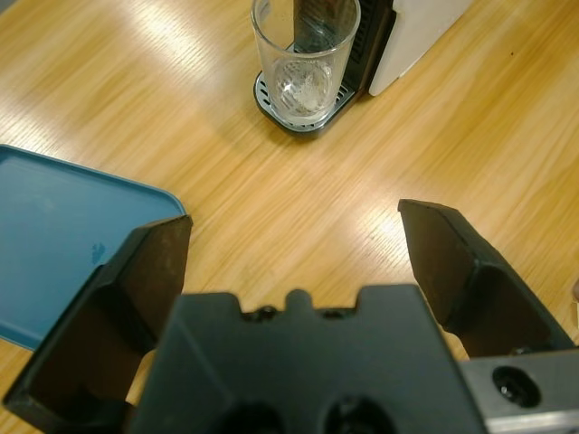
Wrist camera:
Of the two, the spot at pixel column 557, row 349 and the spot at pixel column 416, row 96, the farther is the spot at pixel column 416, row 96.
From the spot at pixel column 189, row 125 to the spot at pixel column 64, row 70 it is 16 centimetres.
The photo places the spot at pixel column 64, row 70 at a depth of 29 centimetres.
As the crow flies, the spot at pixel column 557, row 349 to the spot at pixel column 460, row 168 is 26 centimetres.
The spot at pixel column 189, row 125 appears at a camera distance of 28 centimetres.
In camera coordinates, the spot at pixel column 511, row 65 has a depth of 30 centimetres.
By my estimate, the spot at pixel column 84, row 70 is 29 centimetres from the camera.
